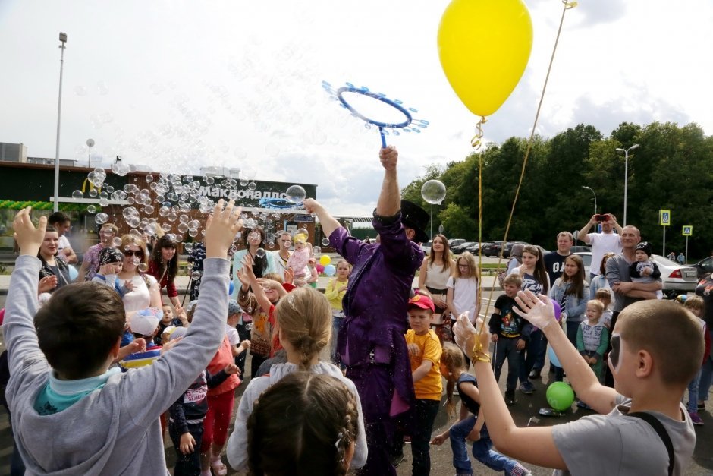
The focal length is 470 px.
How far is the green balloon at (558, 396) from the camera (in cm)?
494.5
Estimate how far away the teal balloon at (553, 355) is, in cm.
596.9
